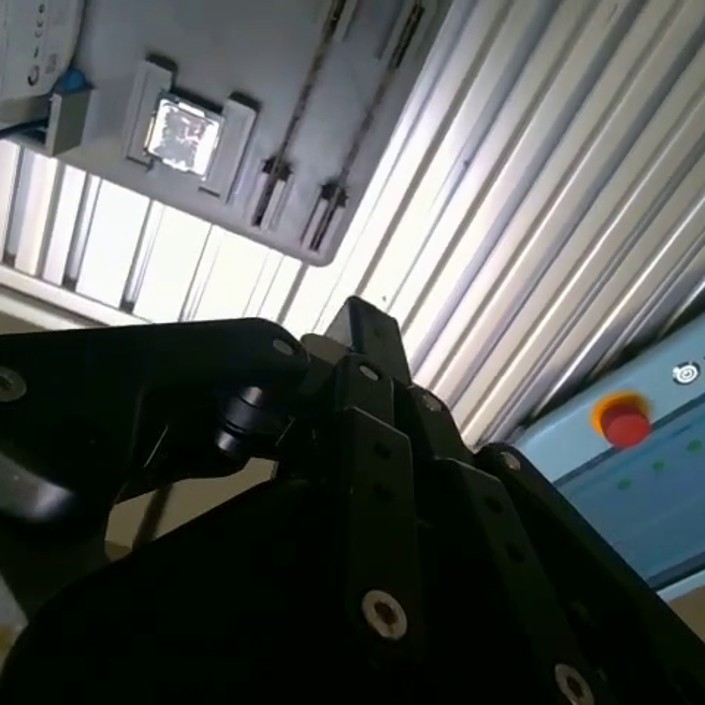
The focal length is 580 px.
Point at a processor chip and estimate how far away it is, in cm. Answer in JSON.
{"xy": [185, 131], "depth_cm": 31.6}
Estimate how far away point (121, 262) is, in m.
0.376
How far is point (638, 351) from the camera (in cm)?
40.2
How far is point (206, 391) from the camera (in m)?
0.097
